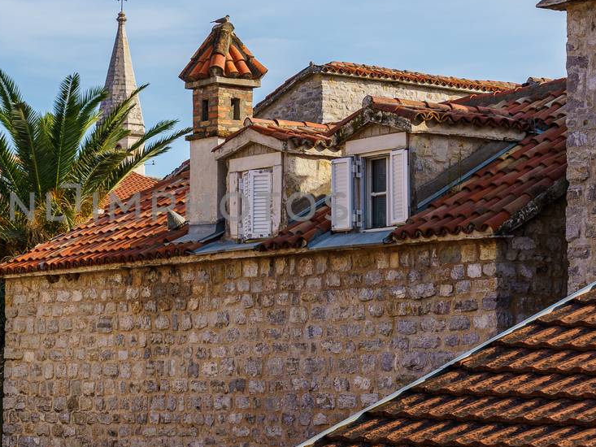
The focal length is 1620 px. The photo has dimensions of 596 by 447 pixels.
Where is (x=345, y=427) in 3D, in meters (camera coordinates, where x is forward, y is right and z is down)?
(8.54, 0.25, 1.07)

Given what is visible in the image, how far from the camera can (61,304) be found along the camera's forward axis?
19.7 meters

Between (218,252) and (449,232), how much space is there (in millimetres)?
3355

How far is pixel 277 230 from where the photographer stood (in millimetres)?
17095

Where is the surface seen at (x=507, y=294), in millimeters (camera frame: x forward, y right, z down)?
(14767, 1880, 639)

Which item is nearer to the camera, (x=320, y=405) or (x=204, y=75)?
(x=320, y=405)

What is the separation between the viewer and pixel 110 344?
18.9 meters

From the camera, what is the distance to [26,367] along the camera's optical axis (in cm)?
2009

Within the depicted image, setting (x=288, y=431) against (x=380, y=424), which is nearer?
(x=380, y=424)

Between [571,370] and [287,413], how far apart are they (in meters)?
8.70

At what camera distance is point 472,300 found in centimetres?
1491

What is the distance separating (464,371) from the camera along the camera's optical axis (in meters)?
8.67

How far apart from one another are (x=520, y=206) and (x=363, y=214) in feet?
6.52

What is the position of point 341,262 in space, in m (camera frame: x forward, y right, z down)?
(16.23, 0.43, 0.39)

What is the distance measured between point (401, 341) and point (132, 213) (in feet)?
20.3

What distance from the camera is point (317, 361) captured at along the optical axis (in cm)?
1643

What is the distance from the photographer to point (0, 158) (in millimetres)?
21969

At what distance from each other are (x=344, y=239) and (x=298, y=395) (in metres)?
1.74

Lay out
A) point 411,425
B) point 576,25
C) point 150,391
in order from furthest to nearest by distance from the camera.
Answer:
1. point 150,391
2. point 576,25
3. point 411,425

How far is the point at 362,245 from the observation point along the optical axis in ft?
51.5

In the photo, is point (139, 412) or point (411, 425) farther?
point (139, 412)

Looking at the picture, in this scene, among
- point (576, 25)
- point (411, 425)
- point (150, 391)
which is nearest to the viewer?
point (411, 425)

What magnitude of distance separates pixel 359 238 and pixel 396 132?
44.7 inches
